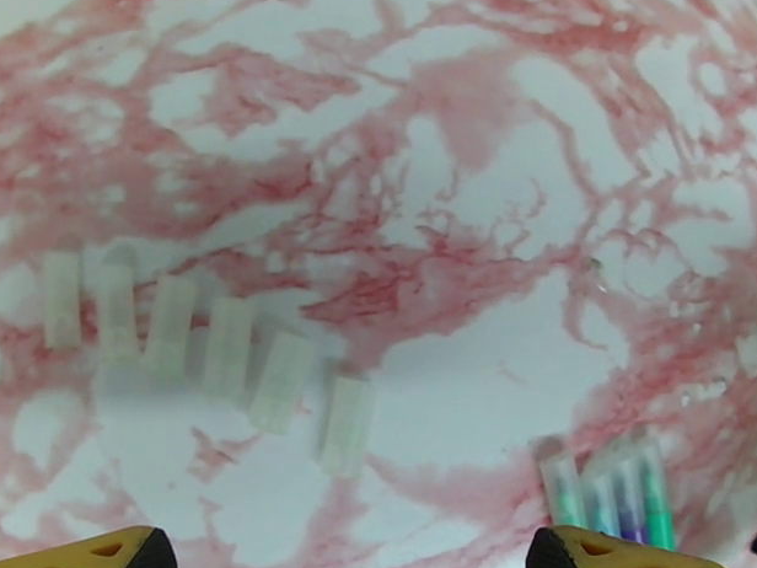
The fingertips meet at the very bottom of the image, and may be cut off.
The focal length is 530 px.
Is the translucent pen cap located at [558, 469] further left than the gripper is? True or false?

False.

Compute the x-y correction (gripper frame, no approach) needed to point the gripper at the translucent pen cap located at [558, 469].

Right: 0.082 m, down: 0.063 m.

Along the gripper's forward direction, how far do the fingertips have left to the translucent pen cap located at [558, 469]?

0.081 m.

